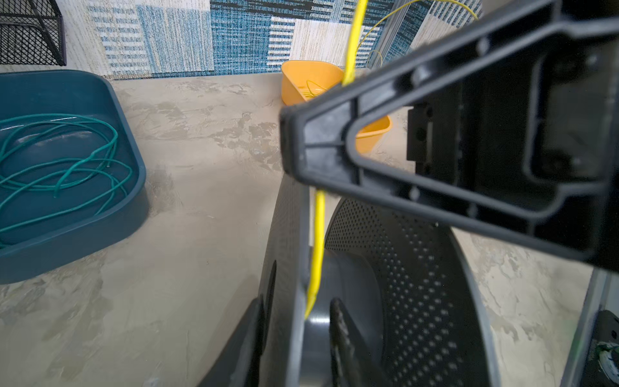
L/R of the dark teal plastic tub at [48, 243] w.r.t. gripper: left
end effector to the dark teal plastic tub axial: 3.1 inches
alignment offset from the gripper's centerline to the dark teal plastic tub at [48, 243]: left by 7.9 inches / down by 1.2 inches
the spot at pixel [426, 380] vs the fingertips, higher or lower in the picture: lower
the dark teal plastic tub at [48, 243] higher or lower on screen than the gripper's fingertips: higher
